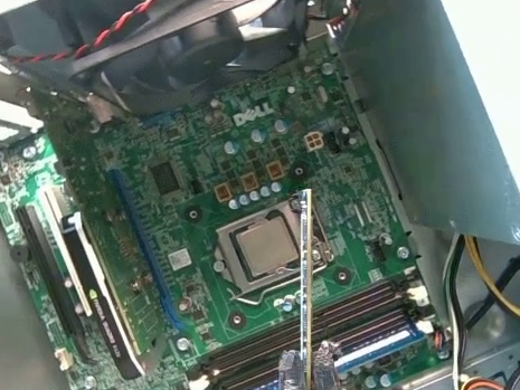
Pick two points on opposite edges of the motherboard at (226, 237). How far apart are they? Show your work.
Physical size ≈ 25.0 cm
Edges: (24, 275), (394, 206)
Size in pixels = sqrt((394 - 24)^2 + (275 - 206)^2) = 376 px
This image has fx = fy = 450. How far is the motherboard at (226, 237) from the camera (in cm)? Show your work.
Distance from the camera = focal length * physical size / size in pixels = 450 * 25.0 / 376 = 29.9 cm
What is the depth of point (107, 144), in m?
0.295
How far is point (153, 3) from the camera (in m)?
0.146
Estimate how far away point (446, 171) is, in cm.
21.2
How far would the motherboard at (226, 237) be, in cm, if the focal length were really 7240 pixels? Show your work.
Distance from the camera = focal length * physical size / size in pixels = 7240 * 25.0 / 376 = 481.4 cm
